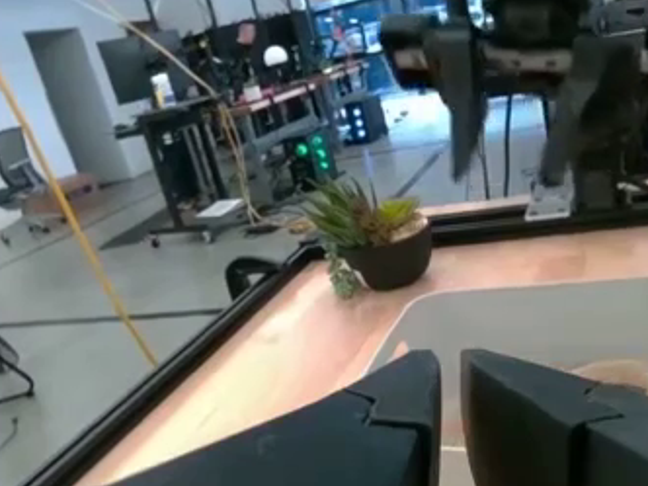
greater camera distance (the spot at (x=205, y=151), the spot at (x=512, y=229)): spot at (x=205, y=151)
greater camera distance (the spot at (x=133, y=305), the spot at (x=463, y=241)): spot at (x=133, y=305)
greater camera distance (the spot at (x=168, y=348), the spot at (x=149, y=440)): spot at (x=168, y=348)
the spot at (x=90, y=147) z-depth (metres): 5.6
straight-line distance the spot at (x=133, y=305) to the spot at (x=149, y=440) (metres): 3.4
